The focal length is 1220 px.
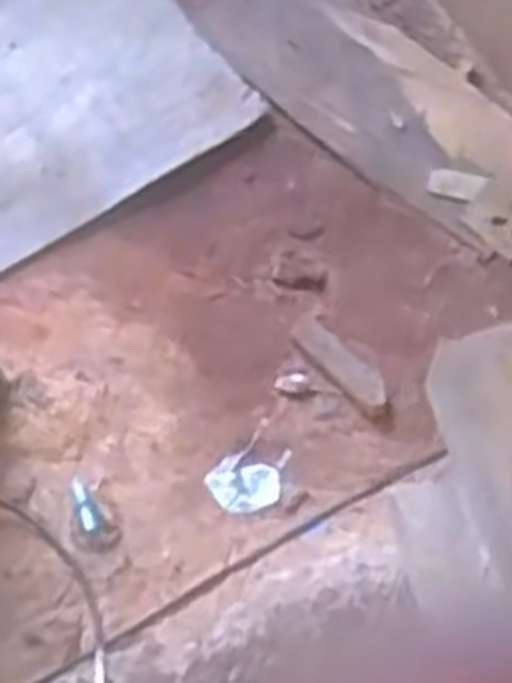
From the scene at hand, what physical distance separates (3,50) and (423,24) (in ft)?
2.08

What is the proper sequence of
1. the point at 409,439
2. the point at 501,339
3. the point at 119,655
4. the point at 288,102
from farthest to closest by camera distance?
the point at 288,102 → the point at 409,439 → the point at 119,655 → the point at 501,339

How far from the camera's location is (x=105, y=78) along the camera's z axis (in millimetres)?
1798

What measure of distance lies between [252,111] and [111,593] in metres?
0.71

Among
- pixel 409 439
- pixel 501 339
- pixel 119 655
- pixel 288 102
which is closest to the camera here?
pixel 501 339

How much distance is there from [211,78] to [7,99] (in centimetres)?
29.8

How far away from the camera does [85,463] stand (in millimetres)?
1547

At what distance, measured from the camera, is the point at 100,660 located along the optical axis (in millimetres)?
1368

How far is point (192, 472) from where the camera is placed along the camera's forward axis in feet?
5.14

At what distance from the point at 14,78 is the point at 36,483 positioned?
61.6cm

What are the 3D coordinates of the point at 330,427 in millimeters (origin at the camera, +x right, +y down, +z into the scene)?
(94, 108, 1584)

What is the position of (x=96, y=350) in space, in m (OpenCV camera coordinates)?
(-0.213, 0.012, 1.632)

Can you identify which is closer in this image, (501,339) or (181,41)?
(501,339)

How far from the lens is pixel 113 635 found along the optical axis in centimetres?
142.7

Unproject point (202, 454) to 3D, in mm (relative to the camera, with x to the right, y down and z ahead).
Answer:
(-69, 142, 1581)

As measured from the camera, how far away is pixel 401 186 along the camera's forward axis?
170.1cm

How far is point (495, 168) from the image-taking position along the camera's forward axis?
5.589 feet

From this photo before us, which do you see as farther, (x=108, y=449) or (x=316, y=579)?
(x=108, y=449)

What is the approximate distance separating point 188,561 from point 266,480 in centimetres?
14.2

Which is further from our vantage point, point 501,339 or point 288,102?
point 288,102

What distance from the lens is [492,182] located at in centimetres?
170.1

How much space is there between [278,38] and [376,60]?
15.4 cm

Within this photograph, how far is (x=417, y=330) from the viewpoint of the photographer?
1.65m
